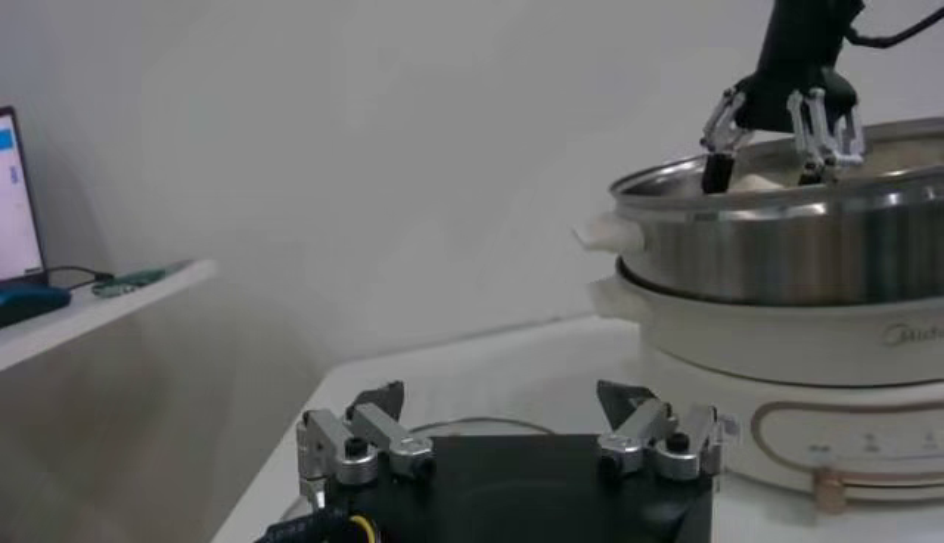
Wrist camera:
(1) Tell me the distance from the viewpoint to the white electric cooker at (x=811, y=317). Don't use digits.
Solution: twenty-nine centimetres
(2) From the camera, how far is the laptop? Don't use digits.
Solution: sixty-six centimetres
